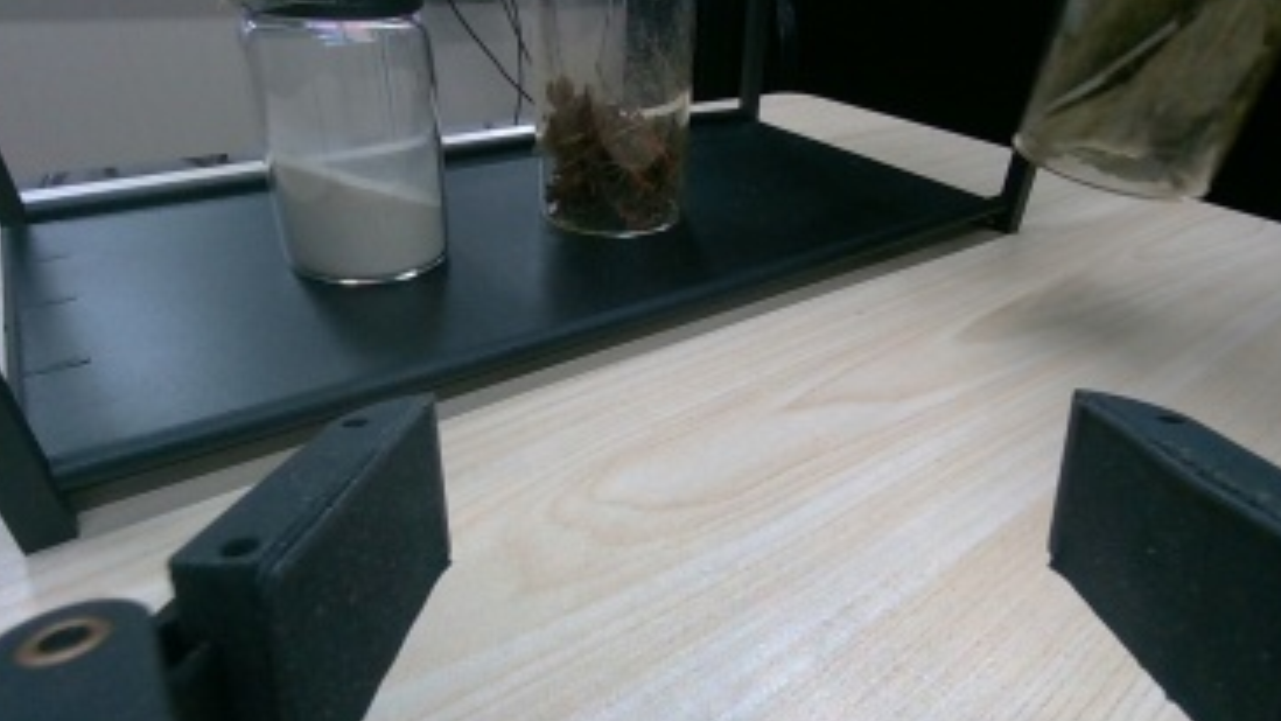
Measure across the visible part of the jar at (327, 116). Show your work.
Actual size ≈ 5.4 cm
Edge pixels: (265, 128), (433, 96)
Apparent size = sqrt((433 - 265)^2 + (128 - 96)^2) = 171 px
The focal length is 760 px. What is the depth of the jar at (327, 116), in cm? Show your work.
Distance = focal length * actual size / apparent size = 760 * 5.4 / 171 = 24.0 cm
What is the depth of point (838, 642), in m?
0.160
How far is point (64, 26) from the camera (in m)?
1.180
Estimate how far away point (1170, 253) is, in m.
0.370
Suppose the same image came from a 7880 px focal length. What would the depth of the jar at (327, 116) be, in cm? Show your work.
Distance = focal length * actual size / apparent size = 7880 * 5.4 / 171 = 248.8 cm
